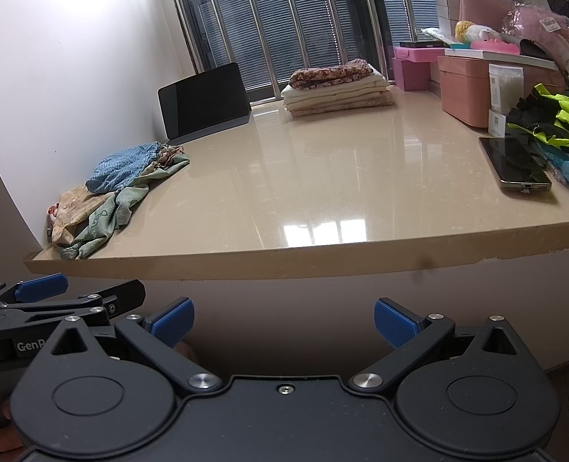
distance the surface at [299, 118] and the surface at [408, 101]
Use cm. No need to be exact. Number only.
29
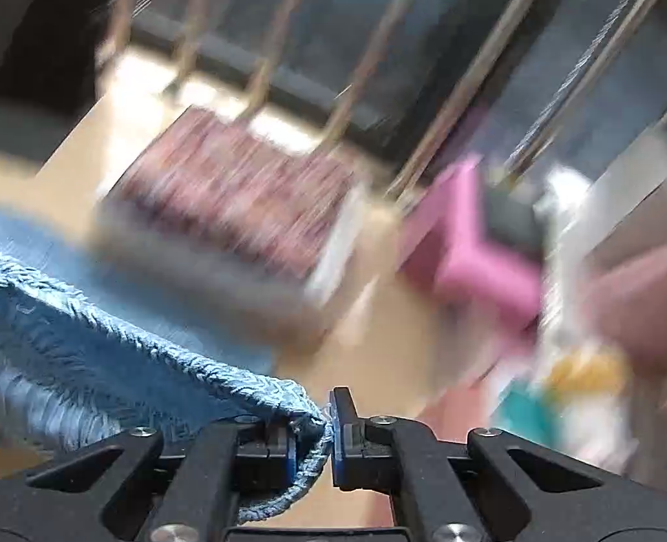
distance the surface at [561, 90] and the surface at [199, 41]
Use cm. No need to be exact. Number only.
53
